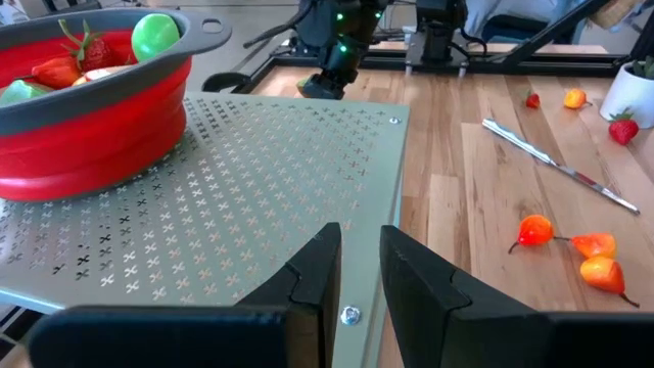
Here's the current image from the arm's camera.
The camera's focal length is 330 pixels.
The depth of the spot at pixel (414, 234) exceeds that of the spot at pixel (56, 118) by 8.4 inches.
The segment joining the spot at pixel (115, 172) and the spot at pixel (327, 140) has a length of 5.7 inches.
The spot at pixel (384, 140) has a depth from the camera of 9.8 inches.
